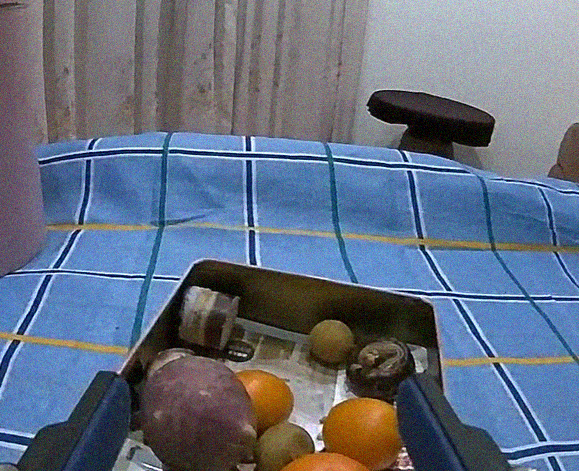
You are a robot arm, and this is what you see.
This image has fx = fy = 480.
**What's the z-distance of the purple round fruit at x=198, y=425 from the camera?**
16.6 centimetres

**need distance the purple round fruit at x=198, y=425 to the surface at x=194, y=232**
25.7 centimetres

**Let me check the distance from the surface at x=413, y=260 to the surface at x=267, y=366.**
18.9 centimetres

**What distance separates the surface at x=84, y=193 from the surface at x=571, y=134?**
208.4 centimetres

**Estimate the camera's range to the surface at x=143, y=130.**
135.4 centimetres

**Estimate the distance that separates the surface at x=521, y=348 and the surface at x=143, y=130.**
126.3 centimetres

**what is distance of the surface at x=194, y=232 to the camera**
40.7 centimetres

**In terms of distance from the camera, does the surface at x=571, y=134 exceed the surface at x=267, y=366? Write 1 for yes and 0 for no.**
1

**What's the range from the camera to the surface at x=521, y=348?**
31.2 centimetres

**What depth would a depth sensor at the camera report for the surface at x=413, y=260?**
41.0 centimetres

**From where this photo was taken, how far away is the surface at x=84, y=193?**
42.3 centimetres

